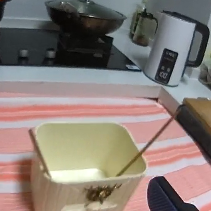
The white kettle at [173, 53] lies at roughly 765mm from the camera.
The camera's distance to the lidded wok at [84, 14] is greater than its distance to the cream box at [87, 195] by 444mm.
Measured from the camera, pixel [23, 32] is 965mm away.
Pixel [17, 6] sits 1020mm from the camera.
